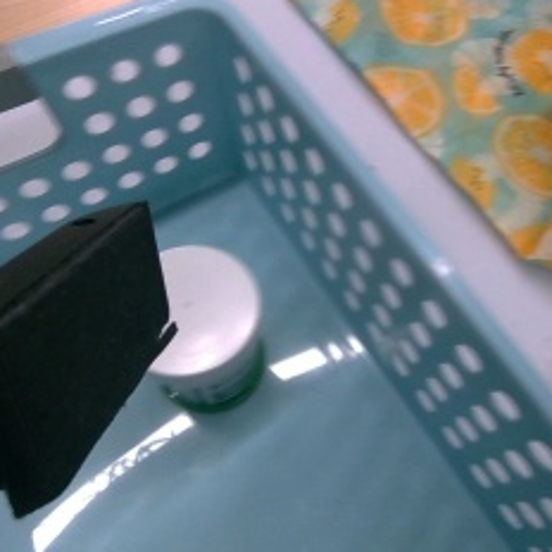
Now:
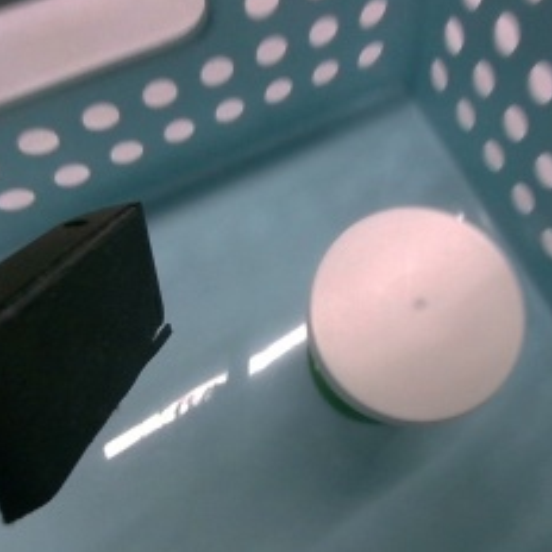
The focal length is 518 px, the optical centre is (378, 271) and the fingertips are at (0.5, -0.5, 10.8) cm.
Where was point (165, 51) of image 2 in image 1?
[30, 160]
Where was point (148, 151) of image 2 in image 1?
[32, 229]
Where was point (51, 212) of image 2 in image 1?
out of view
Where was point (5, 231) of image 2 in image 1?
out of view
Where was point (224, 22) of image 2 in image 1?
[74, 139]
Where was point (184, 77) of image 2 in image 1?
[51, 177]
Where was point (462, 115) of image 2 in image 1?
[266, 187]
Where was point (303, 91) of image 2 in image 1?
[152, 179]
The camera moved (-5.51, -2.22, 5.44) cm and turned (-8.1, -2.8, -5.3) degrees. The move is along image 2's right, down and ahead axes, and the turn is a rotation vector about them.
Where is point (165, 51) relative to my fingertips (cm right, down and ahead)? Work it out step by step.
Same point in image 1: (30, 160)
Lens distortion: small
Without the rotation = (30, 160) rotated by (8.1, 2.8, 5.3) degrees = (66, 54)
Parallax in x = 66 − 165 = -99 px
Pixels from centre = 66 − 378 = -312 px
Depth = (focal length × move right − pixels from centre × move ahead) / parallax = (518 × (-5.51) − (-312) × 5.44) / (-99) = (-2854.18 − (-1697.28)) / (-99) = -1156.9 / (-99) = 11.7 cm
Right of the camera = (x − centre x) × depth / focal length = (165 − 378) × 11.7 / 518 = -4.8 cm
Down from the camera = (y − centre y) × depth / focal length = (51 − 271) × 11.7 / 518 = -5.0 cm
Offset = (right, down, depth) − fingertips = (-4.8, -5.0, 11.7) − (0.5, -0.5, 10.8) = (-5.3, -4.5, 0.9) cm
If I closed now, would that point be between the fingertips? no
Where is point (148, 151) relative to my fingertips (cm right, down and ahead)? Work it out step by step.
Same point in image 1: (32, 229)
Lens distortion: small
Without the rotation = (32, 229) rotated by (8.1, 2.8, 5.3) degrees = (68, 126)
Parallax in x = 68 − 148 = -80 px
Pixels from centre = 68 − 378 = -310 px
Depth = (focal length × move right − pixels from centre × move ahead) / parallax = (518 × (-5.51) − (-310) × 5.44) / (-80) = (-2854.18 − (-1686.4)) / (-80) = -1167.78 / (-80) = 14.6 cm
Right of the camera = (x − centre x) × depth / focal length = (148 − 378) × 14.6 / 518 = -6.5 cm
Down from the camera = (y − centre y) × depth / focal length = (151 − 271) × 14.6 / 518 = -3.4 cm
Offset = (right, down, depth) − fingertips = (-6.5, -3.4, 14.6) − (0.5, -0.5, 10.8) = (-7.0, -2.9, 3.8) cm
If I closed now, would that point be between the fingertips? no
